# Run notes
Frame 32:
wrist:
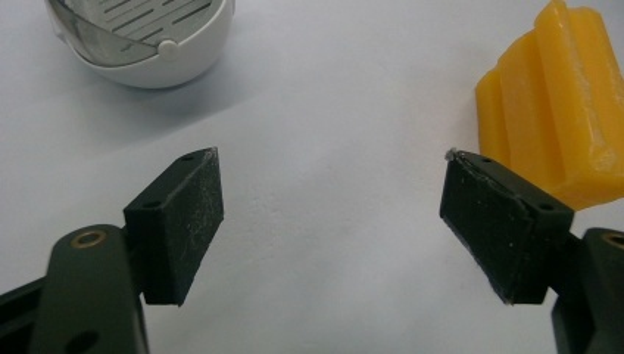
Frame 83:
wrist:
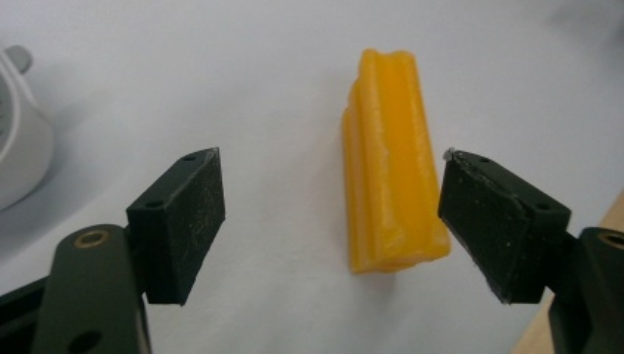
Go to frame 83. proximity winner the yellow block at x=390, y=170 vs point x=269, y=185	the yellow block at x=390, y=170
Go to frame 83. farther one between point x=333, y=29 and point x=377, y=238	point x=333, y=29
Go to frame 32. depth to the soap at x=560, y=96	147 mm
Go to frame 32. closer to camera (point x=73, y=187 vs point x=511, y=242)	point x=511, y=242
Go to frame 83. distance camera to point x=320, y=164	214 mm
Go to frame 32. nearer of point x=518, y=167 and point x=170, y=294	point x=170, y=294
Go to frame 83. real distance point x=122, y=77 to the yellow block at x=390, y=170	205 mm
